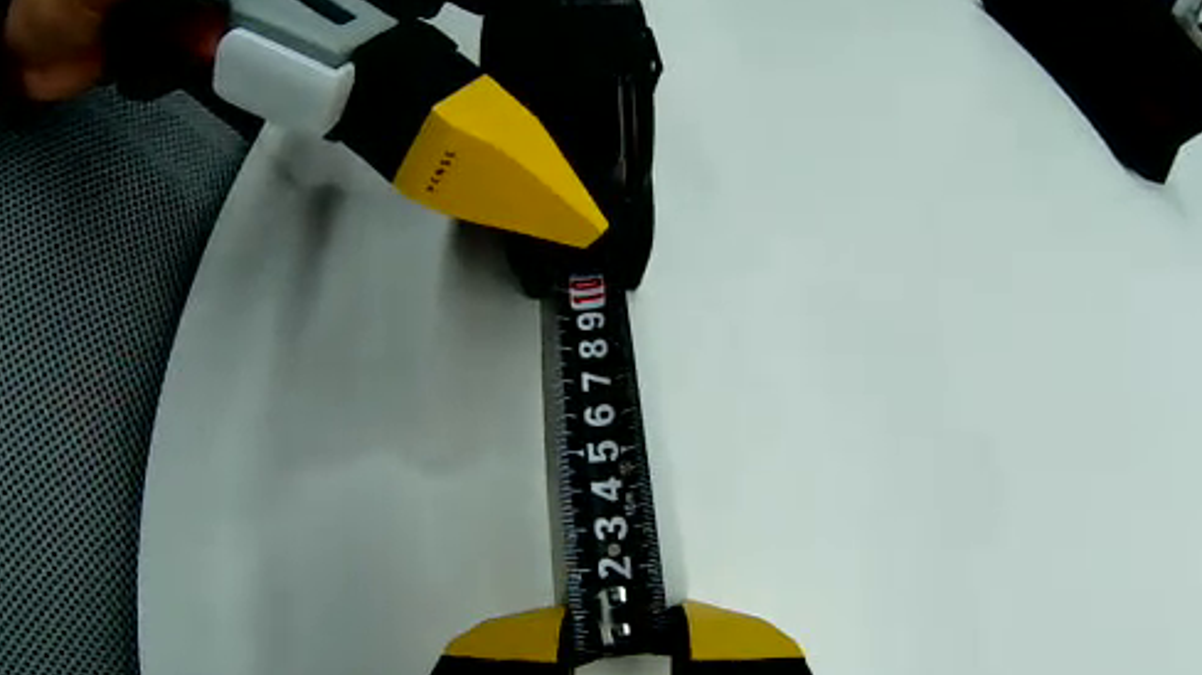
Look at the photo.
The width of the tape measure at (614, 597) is 0.8 inches.
